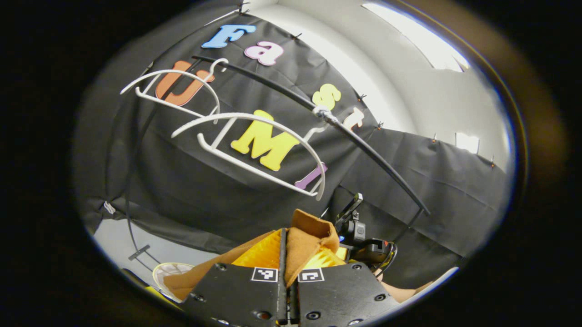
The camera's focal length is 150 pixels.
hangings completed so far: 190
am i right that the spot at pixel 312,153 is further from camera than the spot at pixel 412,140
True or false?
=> False
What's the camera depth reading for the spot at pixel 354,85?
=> Approx. 86.3 centimetres
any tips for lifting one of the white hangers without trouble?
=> grip it near the hook and lift it up and clear before pulling it away.
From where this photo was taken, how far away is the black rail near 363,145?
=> Approx. 23.7 centimetres
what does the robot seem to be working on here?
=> it seems to be handling clothes and hangers at a small clothes rail.
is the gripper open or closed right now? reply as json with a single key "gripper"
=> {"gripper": "closed"}
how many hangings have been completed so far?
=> 190 hangings
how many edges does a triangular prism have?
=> nine edges
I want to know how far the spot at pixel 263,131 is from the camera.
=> Approx. 72.2 centimetres
